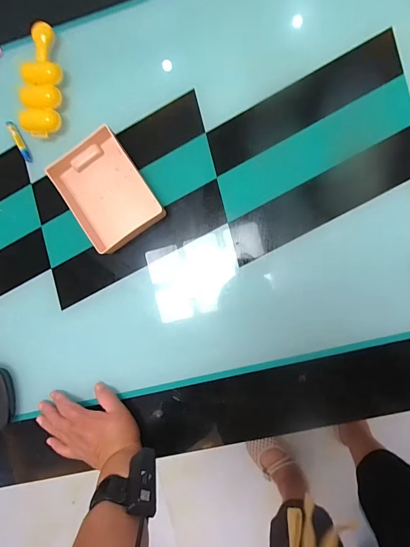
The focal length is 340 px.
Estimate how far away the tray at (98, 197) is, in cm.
50.6
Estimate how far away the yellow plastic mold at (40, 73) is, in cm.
51.2
